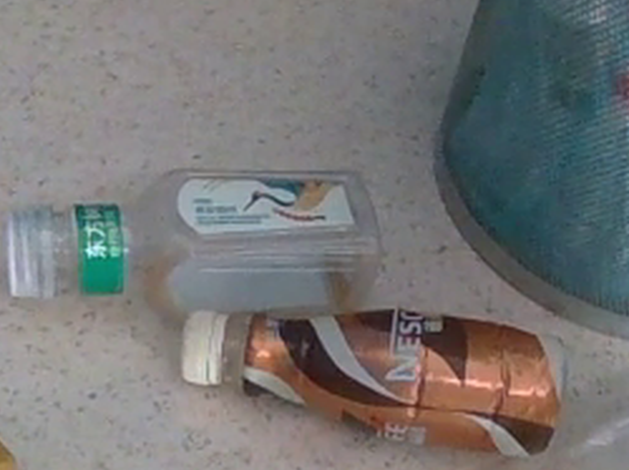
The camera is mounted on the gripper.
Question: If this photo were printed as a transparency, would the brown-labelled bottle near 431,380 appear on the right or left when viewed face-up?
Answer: Right

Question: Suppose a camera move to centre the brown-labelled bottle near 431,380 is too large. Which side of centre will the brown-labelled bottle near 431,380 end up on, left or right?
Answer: Left

